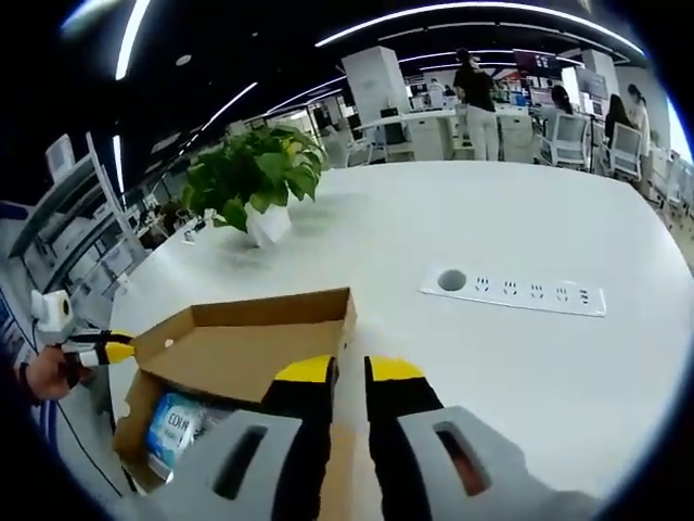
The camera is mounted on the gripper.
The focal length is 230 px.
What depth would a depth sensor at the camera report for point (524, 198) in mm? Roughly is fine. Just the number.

393

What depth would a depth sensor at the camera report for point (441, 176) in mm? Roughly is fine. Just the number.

590

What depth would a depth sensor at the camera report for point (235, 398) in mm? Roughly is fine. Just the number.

143

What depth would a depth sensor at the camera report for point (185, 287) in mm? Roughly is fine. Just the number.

530

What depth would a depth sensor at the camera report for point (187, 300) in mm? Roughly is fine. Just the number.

470

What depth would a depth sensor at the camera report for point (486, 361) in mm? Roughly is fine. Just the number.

189

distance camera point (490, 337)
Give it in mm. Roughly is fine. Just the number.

209

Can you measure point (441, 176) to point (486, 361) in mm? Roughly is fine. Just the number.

541

